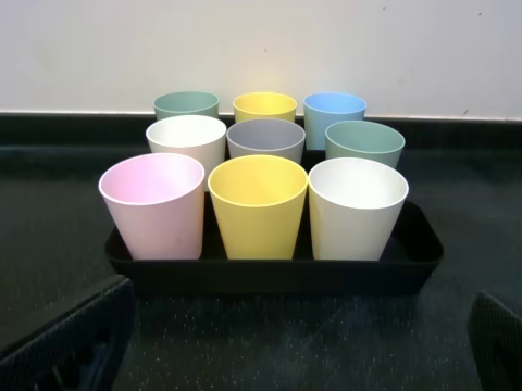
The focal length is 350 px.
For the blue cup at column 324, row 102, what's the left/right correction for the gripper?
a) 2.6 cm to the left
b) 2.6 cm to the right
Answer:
b) 2.6 cm to the right
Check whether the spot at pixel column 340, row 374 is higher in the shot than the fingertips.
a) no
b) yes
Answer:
a) no
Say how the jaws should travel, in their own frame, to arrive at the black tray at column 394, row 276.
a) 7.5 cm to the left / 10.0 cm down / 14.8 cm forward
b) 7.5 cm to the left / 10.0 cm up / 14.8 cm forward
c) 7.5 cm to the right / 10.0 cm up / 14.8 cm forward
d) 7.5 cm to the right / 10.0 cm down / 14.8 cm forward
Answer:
d) 7.5 cm to the right / 10.0 cm down / 14.8 cm forward
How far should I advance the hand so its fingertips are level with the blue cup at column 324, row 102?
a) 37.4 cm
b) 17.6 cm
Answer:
a) 37.4 cm
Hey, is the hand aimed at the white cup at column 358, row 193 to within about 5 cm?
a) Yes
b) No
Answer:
b) No
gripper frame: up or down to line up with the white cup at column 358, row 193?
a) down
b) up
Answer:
a) down
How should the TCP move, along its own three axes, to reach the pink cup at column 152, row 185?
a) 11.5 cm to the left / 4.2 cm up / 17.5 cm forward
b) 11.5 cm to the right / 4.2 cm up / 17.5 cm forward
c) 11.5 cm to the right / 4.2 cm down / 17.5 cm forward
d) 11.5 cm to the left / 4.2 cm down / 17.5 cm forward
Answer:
d) 11.5 cm to the left / 4.2 cm down / 17.5 cm forward
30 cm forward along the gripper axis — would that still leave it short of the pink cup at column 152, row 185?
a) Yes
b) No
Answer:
b) No
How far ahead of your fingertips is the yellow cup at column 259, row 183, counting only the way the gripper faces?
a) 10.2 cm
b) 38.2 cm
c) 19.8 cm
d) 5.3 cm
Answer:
c) 19.8 cm
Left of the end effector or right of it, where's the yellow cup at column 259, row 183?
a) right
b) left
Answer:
b) left
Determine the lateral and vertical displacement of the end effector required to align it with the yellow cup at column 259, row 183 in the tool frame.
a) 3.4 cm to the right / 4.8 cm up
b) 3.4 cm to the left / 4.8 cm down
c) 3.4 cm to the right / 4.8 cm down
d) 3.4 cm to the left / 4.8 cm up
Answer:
b) 3.4 cm to the left / 4.8 cm down
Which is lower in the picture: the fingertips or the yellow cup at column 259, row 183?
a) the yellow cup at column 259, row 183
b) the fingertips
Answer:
b) the fingertips
